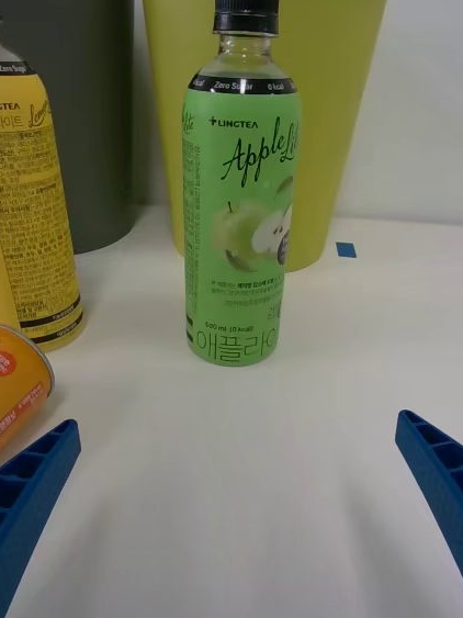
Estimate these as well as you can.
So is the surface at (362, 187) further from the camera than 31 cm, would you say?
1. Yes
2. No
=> 1. Yes
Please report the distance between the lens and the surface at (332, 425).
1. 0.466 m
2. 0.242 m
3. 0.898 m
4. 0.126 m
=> 2. 0.242 m
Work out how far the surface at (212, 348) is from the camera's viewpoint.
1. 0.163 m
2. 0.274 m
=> 2. 0.274 m
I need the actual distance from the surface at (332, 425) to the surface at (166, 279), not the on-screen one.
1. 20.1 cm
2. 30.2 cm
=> 1. 20.1 cm
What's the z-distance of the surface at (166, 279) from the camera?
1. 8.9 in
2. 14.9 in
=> 2. 14.9 in
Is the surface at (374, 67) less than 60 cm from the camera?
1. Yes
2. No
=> 1. Yes
